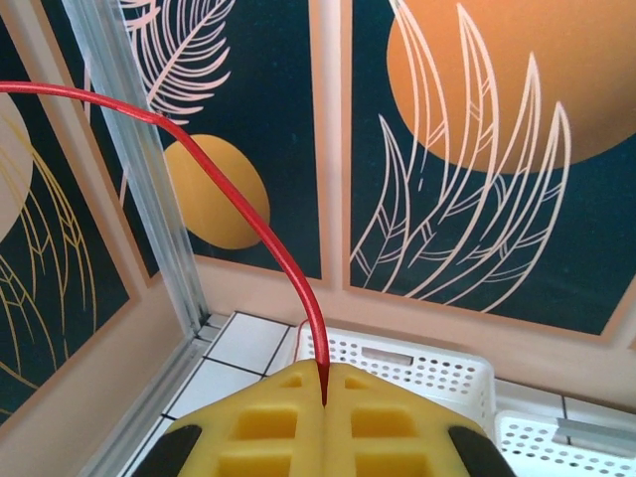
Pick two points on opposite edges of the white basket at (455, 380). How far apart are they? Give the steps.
True span ≈ 19.1 cm
Opposite edges: (347, 331), (494, 401)
Span in pixels = √((494 - 347)² + (401 - 331)²) = 163 px
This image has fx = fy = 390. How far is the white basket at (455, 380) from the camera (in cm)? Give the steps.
Distance from the camera = focal length × true span / span in pixels = 390 × 19.1 / 163 = 45.7 cm
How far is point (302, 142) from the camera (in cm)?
44.5
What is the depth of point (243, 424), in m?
0.07
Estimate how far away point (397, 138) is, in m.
0.41
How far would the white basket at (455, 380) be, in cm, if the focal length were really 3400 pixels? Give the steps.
Distance from the camera = focal length × true span / span in pixels = 3400 × 19.1 / 163 = 398.4 cm
